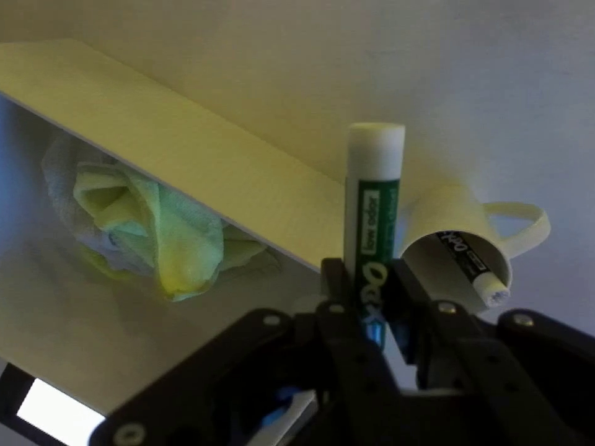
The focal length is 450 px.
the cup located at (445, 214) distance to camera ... 34.8 centimeters
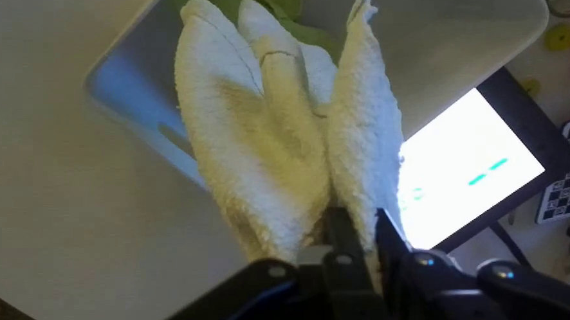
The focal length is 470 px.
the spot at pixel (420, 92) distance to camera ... 58.0 centimeters
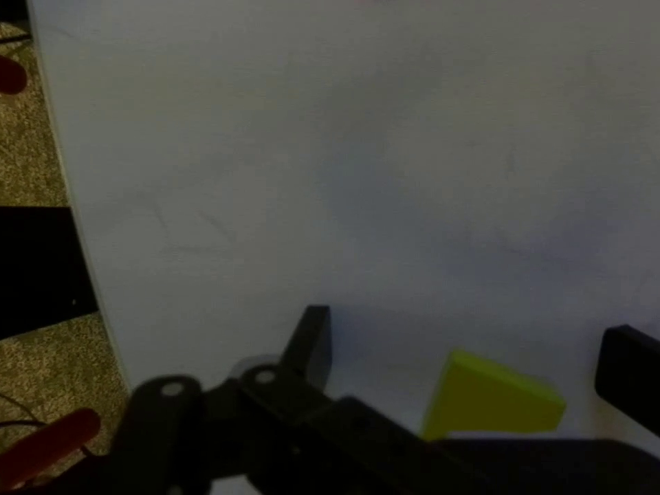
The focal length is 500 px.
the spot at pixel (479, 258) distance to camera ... 14.7 centimeters
